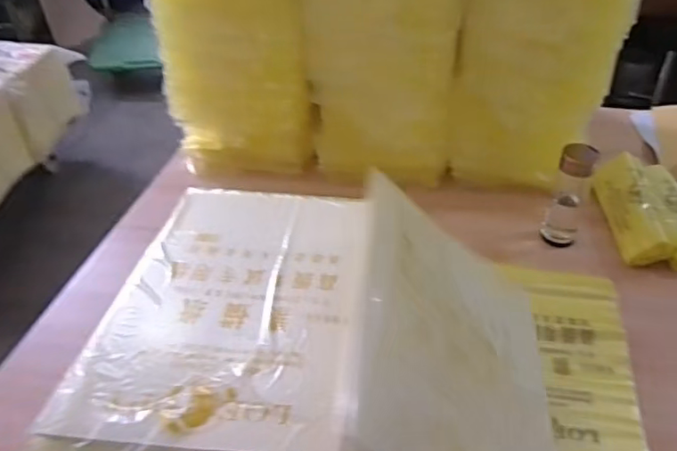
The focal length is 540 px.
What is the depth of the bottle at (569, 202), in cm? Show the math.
Edge pixels: (583, 142), (553, 247)
Physical size ≈ 20.1 cm
Size in the image = √((583 - 553)² + (247 - 142)²) = 109 px
Depth = focal length × physical size / size in the image = 540 × 20.1 / 109 = 99.6 cm
